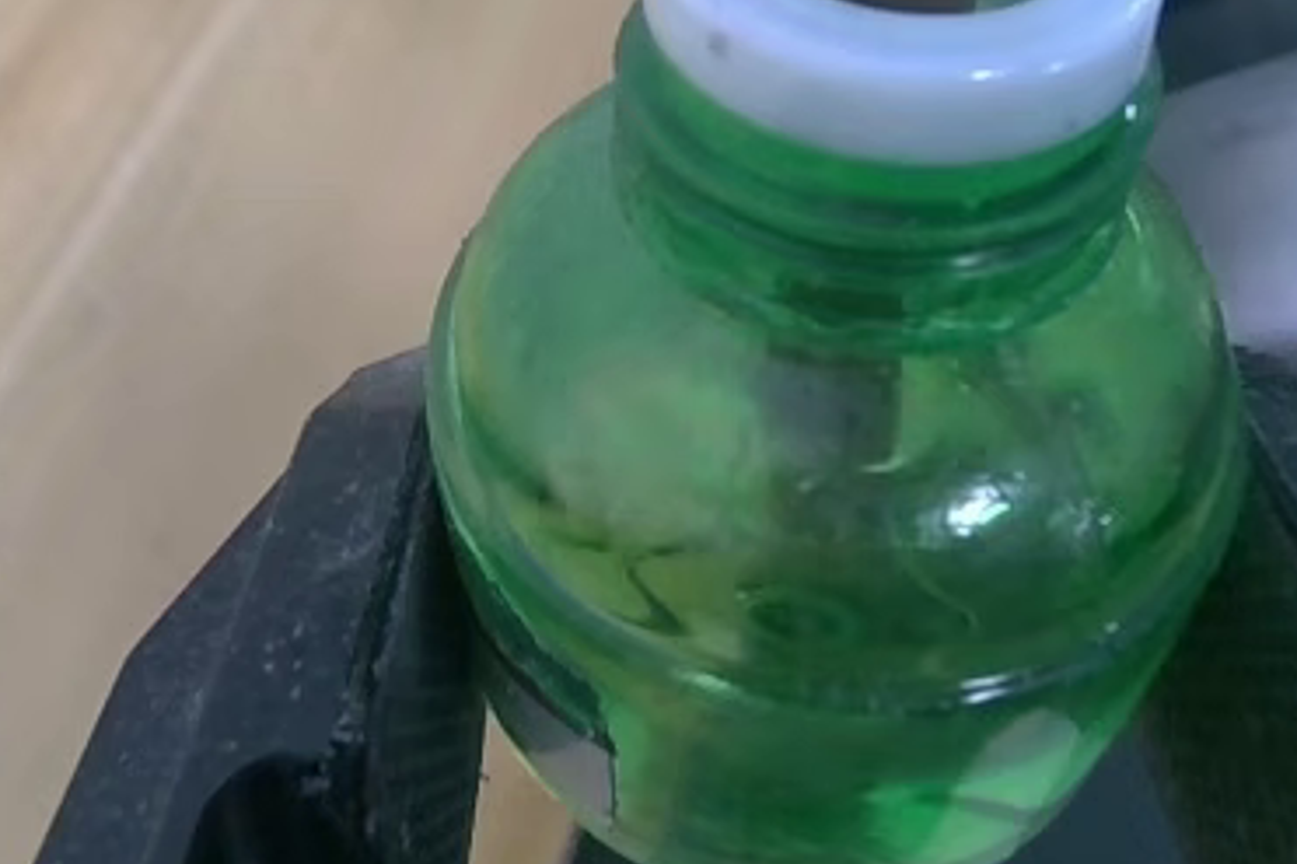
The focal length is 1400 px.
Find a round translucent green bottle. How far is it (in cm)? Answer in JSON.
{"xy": [837, 432], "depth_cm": 6.2}
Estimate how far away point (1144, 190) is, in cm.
7.2
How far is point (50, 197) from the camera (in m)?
0.210
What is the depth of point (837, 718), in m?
0.062
